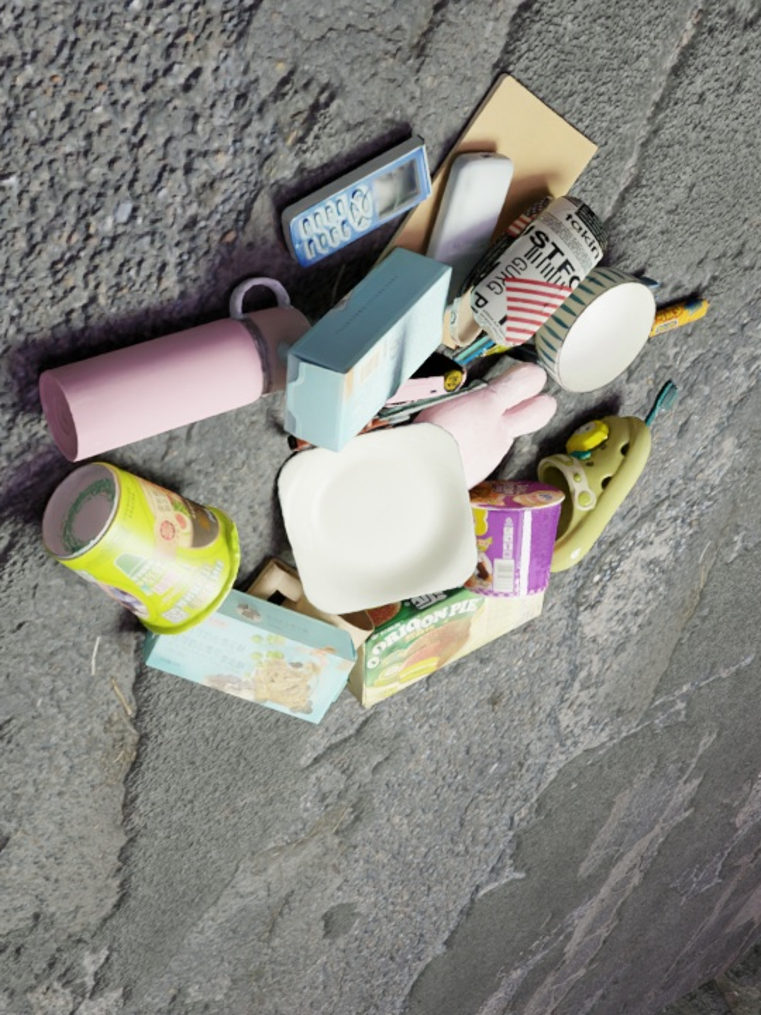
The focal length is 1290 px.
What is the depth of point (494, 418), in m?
1.165
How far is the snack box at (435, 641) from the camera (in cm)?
135.2
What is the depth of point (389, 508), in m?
1.133
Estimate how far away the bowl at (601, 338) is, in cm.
117.5
